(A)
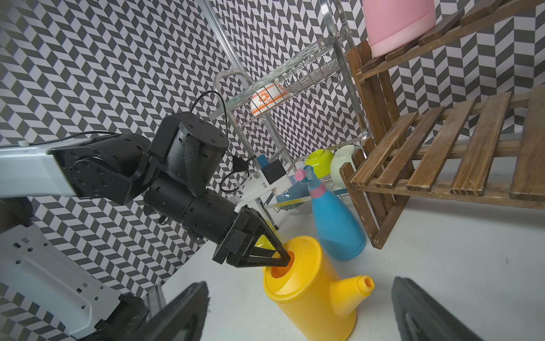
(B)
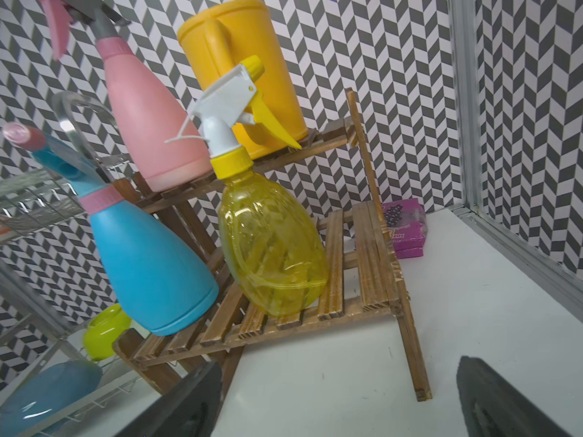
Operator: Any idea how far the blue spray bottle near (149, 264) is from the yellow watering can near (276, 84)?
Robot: Just about 8.2 inches.
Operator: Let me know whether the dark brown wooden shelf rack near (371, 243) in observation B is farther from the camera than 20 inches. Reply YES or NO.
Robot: NO.
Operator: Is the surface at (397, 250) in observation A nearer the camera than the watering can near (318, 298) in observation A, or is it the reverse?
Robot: Looks like the watering can near (318, 298) in observation A.
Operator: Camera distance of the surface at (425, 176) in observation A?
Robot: 8.6 inches, roughly.
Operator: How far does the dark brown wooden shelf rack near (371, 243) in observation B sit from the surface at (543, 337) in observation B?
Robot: That's roughly 8.6 inches.
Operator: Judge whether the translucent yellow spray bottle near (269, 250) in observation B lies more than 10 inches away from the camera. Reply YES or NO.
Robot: NO.
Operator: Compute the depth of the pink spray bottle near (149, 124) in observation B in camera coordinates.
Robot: Depth: 11.3 inches.
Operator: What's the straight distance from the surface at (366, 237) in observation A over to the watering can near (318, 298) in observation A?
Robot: It's about 7.3 inches.
